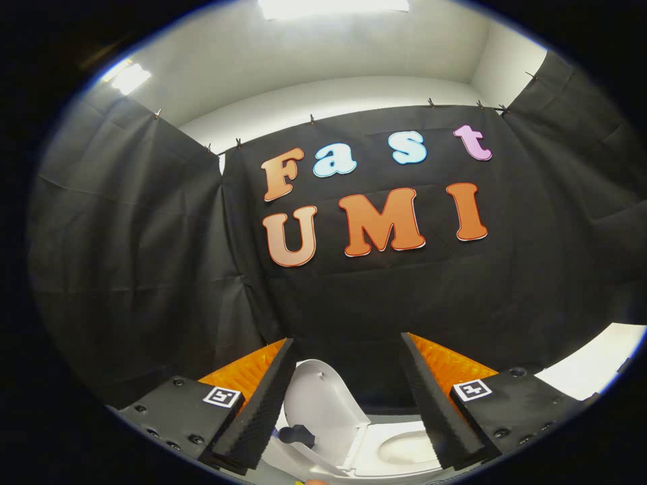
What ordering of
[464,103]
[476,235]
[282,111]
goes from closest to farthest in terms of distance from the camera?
[476,235] → [464,103] → [282,111]

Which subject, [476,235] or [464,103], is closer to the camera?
[476,235]

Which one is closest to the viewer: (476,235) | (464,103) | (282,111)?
(476,235)

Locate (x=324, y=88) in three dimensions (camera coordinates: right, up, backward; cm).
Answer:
(-4.1, 155.4, -148.0)

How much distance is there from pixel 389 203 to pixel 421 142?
1.615 feet

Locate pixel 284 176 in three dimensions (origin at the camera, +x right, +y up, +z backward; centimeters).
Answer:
(-23.8, 44.7, -123.4)

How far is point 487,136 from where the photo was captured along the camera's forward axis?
92.7 centimetres

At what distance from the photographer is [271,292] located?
116.0 cm

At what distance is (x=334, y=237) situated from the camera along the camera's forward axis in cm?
108.1

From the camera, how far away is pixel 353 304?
1.013 m

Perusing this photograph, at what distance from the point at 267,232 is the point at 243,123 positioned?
1277 millimetres

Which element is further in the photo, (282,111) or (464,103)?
(282,111)

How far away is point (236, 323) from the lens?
1029 mm

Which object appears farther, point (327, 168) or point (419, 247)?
point (327, 168)

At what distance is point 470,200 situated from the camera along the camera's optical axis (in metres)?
0.923

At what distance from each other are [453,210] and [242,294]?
1214 millimetres

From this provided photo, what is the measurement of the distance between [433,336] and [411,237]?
22.35 inches

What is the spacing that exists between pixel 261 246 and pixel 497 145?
5.218 feet

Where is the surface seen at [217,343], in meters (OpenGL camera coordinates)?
(-0.549, -0.567, -0.904)

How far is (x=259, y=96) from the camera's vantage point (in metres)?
1.680

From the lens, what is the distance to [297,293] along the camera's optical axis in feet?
3.633

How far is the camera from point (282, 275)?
3.766 feet

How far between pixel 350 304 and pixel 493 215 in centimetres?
90.0
